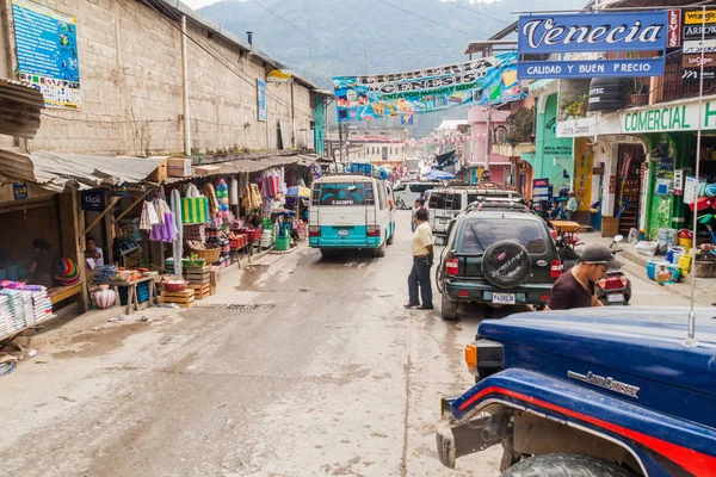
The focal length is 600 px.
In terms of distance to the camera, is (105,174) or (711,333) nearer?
(711,333)

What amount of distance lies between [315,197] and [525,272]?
29.0 feet

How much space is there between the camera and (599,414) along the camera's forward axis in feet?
9.23

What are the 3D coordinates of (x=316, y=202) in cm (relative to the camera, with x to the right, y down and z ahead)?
(-113, -100, 1655)

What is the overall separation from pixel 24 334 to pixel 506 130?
34.6 meters

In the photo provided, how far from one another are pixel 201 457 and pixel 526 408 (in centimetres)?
320

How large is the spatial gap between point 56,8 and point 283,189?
38.0 feet

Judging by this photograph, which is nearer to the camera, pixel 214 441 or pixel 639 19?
pixel 214 441

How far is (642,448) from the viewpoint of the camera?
2.66m

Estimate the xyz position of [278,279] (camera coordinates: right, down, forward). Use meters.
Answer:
(-1.91, 0.99, 14.58)

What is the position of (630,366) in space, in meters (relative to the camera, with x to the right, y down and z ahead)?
(1.28, 0.60, 2.83)

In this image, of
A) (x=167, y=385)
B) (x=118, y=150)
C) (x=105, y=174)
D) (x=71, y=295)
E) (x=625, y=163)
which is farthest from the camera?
(x=625, y=163)

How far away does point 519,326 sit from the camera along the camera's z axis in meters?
3.59

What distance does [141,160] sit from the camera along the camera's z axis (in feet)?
35.8

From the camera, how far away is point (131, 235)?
42.2ft

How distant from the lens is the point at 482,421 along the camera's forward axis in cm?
374

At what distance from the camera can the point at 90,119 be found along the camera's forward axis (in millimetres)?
10734

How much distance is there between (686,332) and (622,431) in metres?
0.60

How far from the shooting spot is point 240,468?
16.6 ft

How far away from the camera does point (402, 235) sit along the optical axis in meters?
24.6

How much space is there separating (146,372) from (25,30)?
5447mm

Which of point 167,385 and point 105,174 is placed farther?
point 105,174

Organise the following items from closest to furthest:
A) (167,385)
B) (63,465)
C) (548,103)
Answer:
(63,465)
(167,385)
(548,103)
